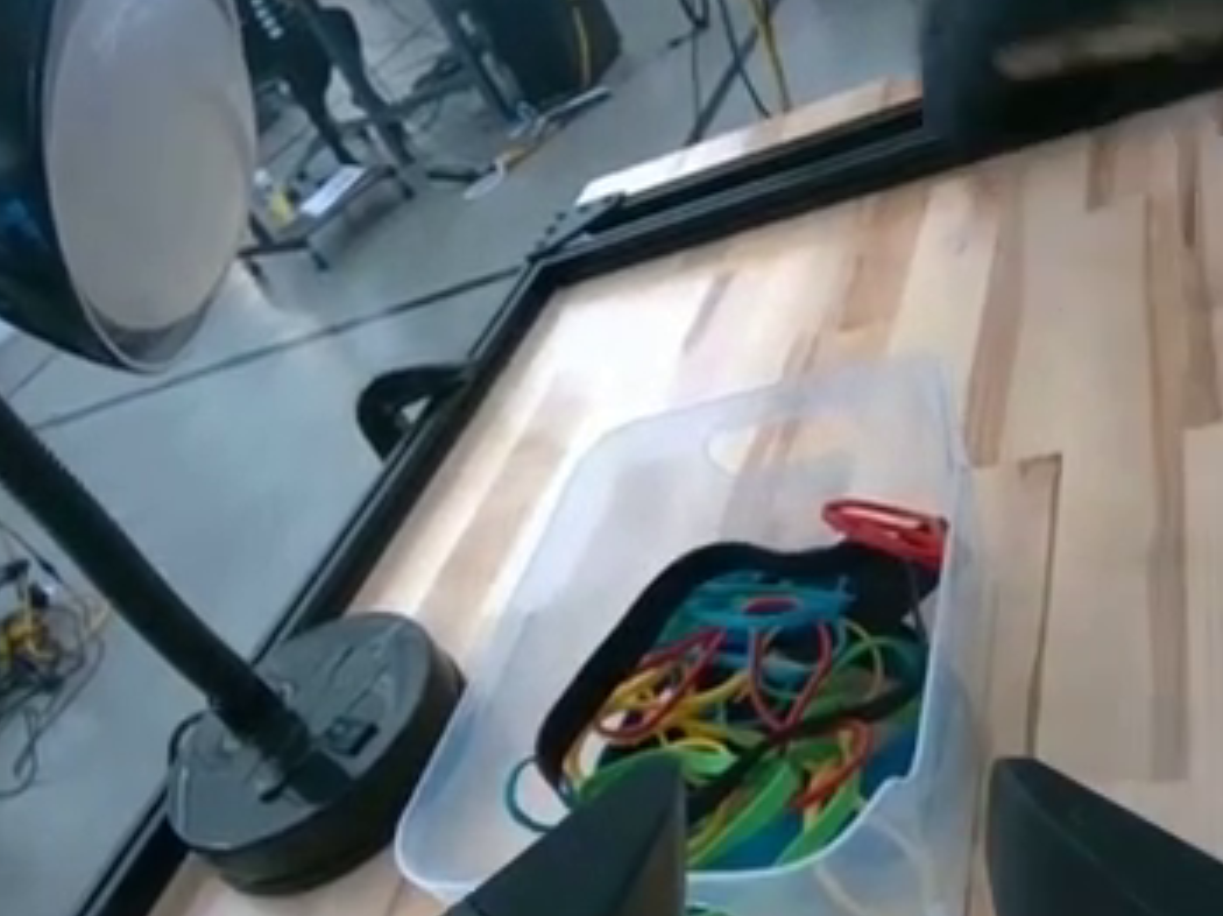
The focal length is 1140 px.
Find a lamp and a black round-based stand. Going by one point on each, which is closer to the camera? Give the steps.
Lamp: at (22, 96), depth ≈ 26.2 cm
Black round-based stand: at (365, 680), depth ≈ 46.3 cm
Depths: 26.2 < 46.3
Closer: lamp
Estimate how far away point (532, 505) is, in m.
0.57
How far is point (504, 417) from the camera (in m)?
0.66
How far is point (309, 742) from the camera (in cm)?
44.5
